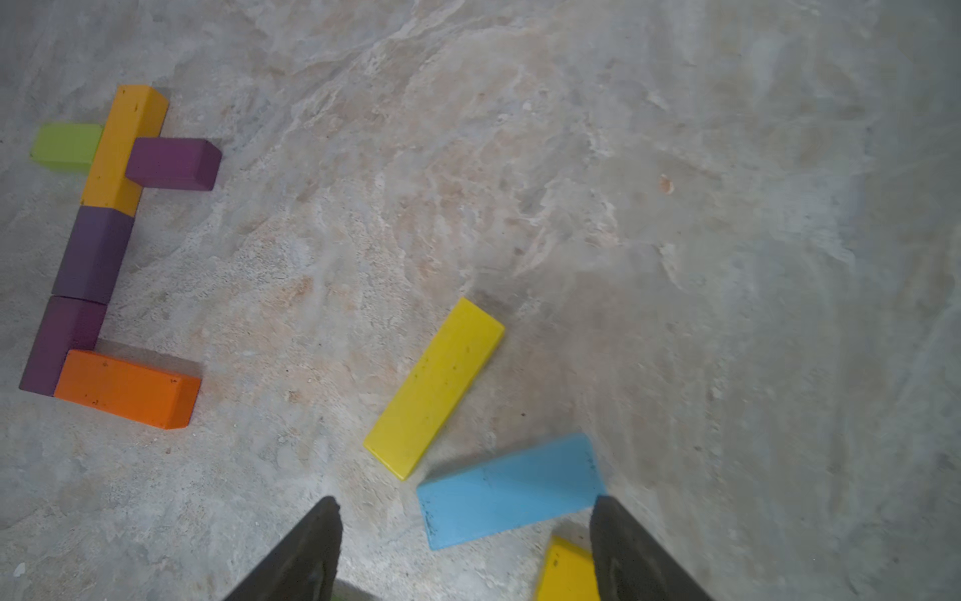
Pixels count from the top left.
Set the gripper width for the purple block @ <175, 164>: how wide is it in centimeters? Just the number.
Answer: 3.4
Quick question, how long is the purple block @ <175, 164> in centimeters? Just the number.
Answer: 6.5
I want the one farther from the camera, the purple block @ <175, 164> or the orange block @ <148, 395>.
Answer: purple block
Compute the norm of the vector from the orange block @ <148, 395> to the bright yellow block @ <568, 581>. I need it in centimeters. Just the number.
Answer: 25.4
